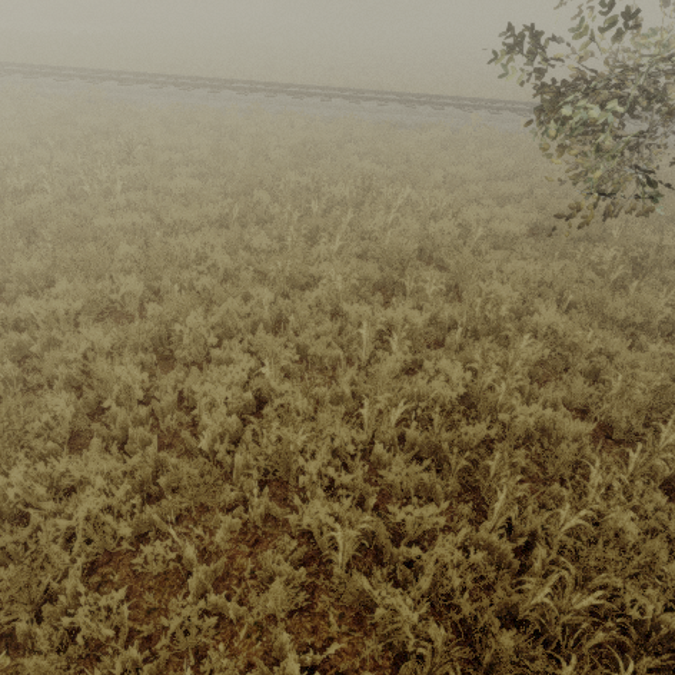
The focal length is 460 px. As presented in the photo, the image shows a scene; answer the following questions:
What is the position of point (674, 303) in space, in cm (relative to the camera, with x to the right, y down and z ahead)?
(558, -57, 779)

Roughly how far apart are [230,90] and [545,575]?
18.9m

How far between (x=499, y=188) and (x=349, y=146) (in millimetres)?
4885

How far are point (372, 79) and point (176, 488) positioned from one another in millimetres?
24081

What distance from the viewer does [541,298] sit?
7.60m

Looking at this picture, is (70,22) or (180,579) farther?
(70,22)

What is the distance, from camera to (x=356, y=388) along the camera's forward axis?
5.49 m

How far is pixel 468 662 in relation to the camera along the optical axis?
3577 mm

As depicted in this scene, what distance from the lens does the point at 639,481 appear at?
4172 millimetres

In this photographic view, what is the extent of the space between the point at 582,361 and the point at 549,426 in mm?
1416

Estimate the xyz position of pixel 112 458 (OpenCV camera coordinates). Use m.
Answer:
(-2.10, 1.12, 4.22)

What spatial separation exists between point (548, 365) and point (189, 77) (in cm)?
1878

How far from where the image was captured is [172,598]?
372 cm

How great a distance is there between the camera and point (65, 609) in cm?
339

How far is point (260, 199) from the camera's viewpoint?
370 inches

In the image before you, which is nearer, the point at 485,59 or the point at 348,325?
the point at 348,325

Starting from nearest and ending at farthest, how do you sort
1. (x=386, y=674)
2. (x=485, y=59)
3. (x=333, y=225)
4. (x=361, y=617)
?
(x=386, y=674) → (x=361, y=617) → (x=333, y=225) → (x=485, y=59)

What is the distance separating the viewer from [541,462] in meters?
5.16

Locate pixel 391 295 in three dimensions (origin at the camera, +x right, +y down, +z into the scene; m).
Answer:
(0.89, -0.72, 7.69)

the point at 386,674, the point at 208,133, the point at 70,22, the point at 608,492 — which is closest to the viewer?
the point at 386,674

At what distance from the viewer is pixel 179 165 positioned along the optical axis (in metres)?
11.5

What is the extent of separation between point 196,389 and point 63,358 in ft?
6.19

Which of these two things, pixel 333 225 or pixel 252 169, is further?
pixel 252 169
